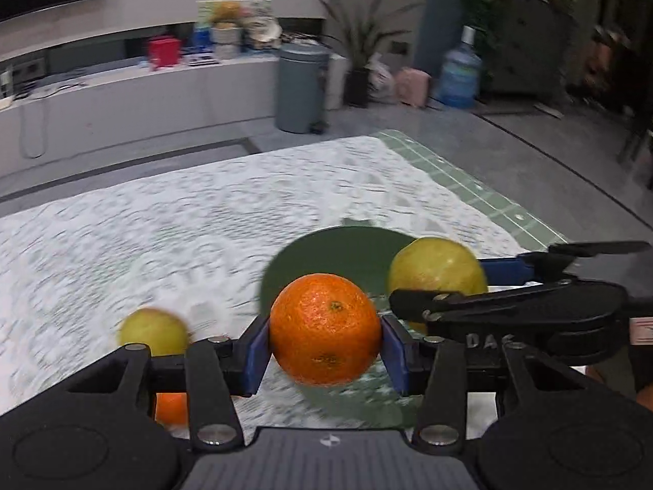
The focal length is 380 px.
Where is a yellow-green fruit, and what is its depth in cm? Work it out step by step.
Location: (430, 264)
Opposite edges: (391, 264), (481, 267)
Span in the image = sqrt((481 - 391)^2 + (267 - 264)^2) = 90 px
Actual span: about 5.6 cm
Distance from the camera = focal length * actual span / span in the image = 380 * 5.6 / 90 = 23.6 cm
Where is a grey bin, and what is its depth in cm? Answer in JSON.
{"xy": [303, 63], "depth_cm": 156.7}
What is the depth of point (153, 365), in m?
0.092
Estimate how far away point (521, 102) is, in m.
2.965
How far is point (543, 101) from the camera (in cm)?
304.9
